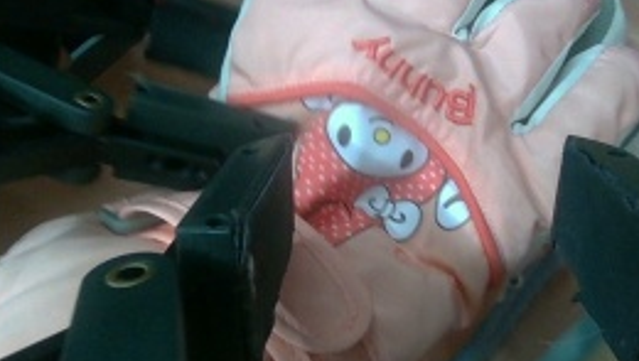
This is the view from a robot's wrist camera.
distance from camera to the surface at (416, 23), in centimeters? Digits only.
13.2
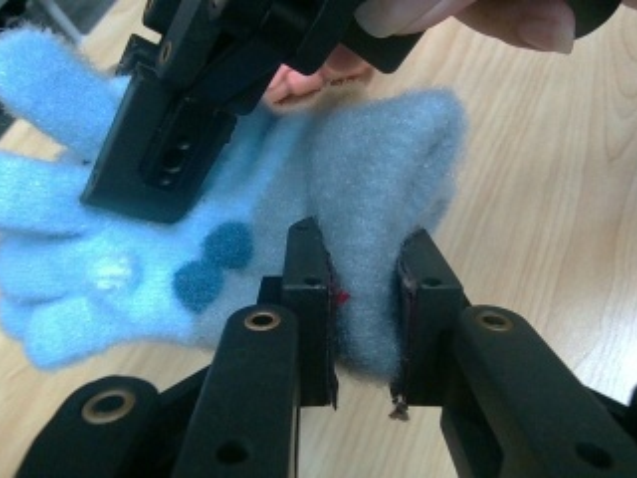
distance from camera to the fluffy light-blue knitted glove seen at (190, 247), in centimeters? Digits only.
11.9
